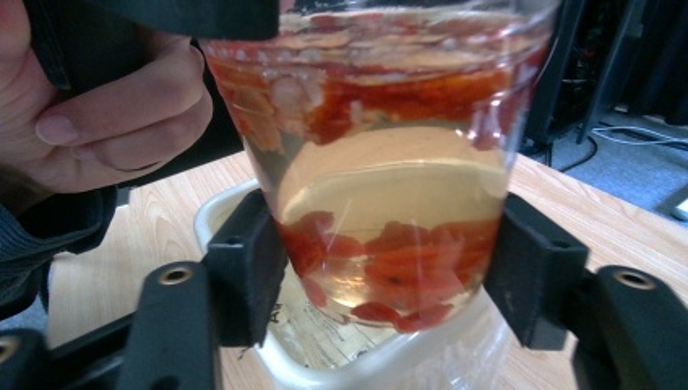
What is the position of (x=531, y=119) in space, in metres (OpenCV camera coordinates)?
(0.810, -0.324, 1.513)

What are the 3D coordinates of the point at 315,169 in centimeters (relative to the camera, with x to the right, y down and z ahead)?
(-0.5, -0.5, 6.6)

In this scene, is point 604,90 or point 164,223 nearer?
point 164,223

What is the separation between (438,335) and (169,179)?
50.1cm

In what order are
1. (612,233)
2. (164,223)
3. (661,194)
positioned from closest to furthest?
1. (612,233)
2. (164,223)
3. (661,194)

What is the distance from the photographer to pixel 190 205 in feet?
1.578

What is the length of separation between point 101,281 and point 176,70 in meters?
0.355

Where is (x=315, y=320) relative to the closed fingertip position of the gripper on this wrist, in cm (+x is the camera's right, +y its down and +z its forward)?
(-3.3, 10.4, 19.7)

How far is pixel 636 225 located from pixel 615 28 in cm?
117.7

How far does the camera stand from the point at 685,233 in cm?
37.0

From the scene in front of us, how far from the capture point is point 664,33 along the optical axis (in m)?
1.557

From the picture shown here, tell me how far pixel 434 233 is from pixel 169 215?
1.535ft

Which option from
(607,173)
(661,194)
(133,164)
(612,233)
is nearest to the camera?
(133,164)

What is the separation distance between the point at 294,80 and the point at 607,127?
2.149m

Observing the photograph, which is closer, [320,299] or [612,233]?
[320,299]

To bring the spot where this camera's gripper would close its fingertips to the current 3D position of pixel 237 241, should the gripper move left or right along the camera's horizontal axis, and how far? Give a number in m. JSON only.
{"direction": "left", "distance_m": 0.031}

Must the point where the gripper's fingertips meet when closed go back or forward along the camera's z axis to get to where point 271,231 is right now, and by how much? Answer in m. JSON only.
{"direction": "back", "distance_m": 0.028}

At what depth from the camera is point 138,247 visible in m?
0.420

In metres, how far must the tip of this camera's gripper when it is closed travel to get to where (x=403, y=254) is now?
0.040

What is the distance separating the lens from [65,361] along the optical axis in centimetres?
6.0

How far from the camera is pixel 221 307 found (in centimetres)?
7.4

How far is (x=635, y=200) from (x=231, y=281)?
1.684 m

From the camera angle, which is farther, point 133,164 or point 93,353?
point 133,164

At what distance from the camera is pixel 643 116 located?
1.763 metres

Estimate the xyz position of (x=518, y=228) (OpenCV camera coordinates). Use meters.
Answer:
(0.039, 0.007, 0.078)

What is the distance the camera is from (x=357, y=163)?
64 millimetres

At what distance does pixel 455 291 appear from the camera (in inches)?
3.18
